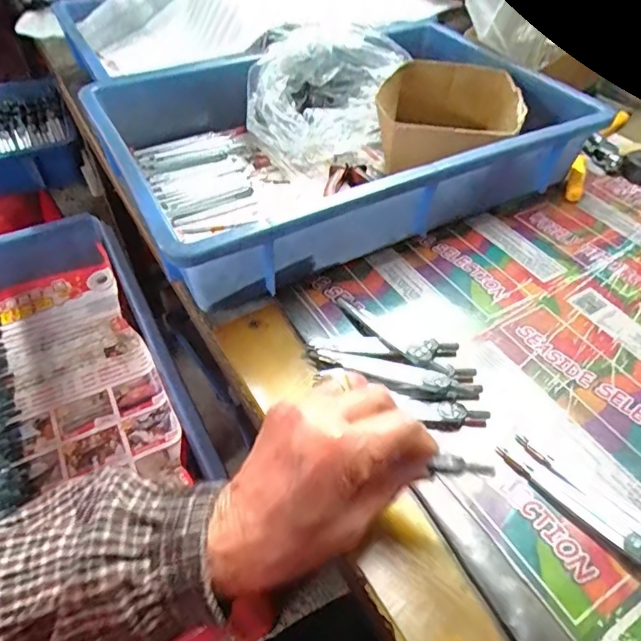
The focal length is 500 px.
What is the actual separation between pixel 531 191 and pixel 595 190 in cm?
7.8

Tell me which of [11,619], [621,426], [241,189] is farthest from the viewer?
[241,189]

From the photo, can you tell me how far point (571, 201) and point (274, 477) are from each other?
1.410 ft

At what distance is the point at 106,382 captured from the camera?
21.51 inches

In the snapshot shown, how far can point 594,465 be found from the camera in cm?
31.1

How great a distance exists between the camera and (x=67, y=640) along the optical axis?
0.213 metres

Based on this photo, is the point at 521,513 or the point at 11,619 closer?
the point at 11,619

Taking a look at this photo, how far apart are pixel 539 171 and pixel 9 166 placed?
0.720m

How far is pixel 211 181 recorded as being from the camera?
49.8 centimetres

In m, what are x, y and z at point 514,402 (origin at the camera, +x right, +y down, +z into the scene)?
(0.134, 0.057, 0.344)

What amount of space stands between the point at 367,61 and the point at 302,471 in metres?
0.500

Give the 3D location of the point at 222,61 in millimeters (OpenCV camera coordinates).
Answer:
(-104, -275, 531)

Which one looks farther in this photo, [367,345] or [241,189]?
[241,189]

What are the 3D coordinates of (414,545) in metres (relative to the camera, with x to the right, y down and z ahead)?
(0.052, 0.124, 0.276)

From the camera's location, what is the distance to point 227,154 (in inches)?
20.60

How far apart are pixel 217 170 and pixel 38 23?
51.5 cm

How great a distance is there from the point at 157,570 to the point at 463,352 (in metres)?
0.247

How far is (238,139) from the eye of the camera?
1.791ft

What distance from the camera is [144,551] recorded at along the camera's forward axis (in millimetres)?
223

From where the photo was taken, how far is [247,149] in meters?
0.539

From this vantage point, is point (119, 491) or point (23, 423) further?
point (23, 423)

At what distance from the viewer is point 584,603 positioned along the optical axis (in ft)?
0.847

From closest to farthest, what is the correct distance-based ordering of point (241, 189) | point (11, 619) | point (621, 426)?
1. point (11, 619)
2. point (621, 426)
3. point (241, 189)
